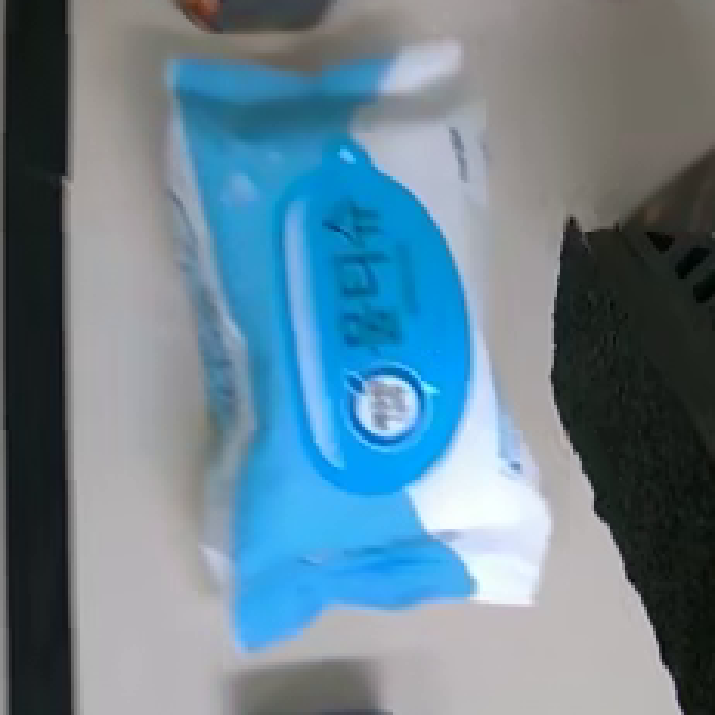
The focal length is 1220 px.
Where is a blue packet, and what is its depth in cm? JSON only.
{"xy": [369, 468], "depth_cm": 29.1}
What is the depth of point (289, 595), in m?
0.302
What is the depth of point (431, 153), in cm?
31.2
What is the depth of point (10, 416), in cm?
32.8
